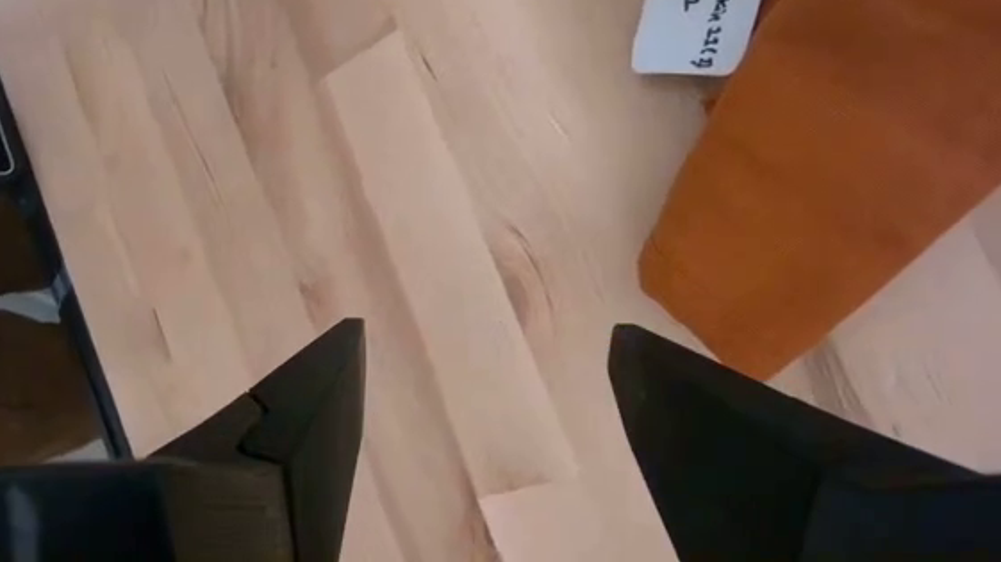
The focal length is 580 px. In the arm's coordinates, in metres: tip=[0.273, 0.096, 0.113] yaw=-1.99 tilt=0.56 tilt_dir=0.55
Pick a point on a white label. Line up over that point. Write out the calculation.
White label: at (709, 4)
Going straight down, the gripper lands at: (600, 286)
Offset right in the picture ≈ 0.035 m
Offset up in the picture ≈ 0.091 m
Picture right, in the arm's axes = (cos(yaw), sin(yaw)) = (cos(-1.99), sin(-1.99)) = (-0.407, -0.913)
Picture up, in the arm's axes = (-sin(yaw), cos(yaw)) = (0.913, -0.407)
Move = offset right · picture right + offset up · picture up = 0.035 · (-0.407, -0.913) + 0.091 · (0.913, -0.407) = (0.069, -0.069) m
Goal = tip + move = (0.273, 0.096) + (0.069, -0.069) = (0.342, 0.027) m
Distance to move = √(0.069² + (-0.069)²) = 0.098 m
Lined up already (within 0.02 m)? 0.098 ≥ 0.02, so no
